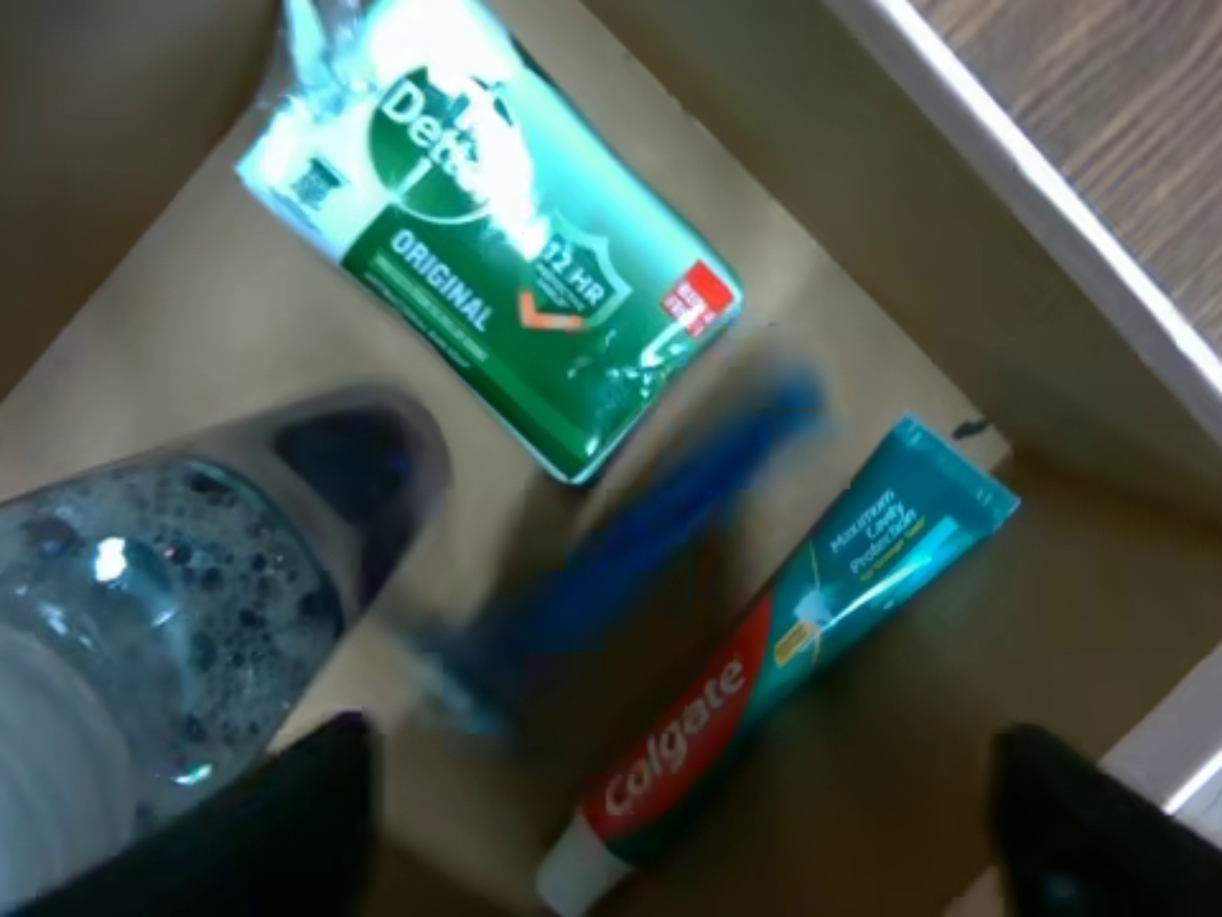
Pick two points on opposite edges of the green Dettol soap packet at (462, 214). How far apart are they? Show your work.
Physical size ≈ 5.2 cm
Edges: (382, 299), (567, 103)
Apparent size = √((567 - 382)² + (299 - 103)²) = 270 px
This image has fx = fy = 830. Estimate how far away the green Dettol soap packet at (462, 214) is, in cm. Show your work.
Depth = focal length × physical size / apparent size = 830 × 5.2 / 270 = 16.0 cm
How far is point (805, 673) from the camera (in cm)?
19.6
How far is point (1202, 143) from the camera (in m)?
0.197
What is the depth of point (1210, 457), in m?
0.113
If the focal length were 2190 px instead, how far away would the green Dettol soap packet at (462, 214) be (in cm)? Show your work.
Depth = focal length × physical size / apparent size = 2190 × 5.2 / 270 = 42.2 cm
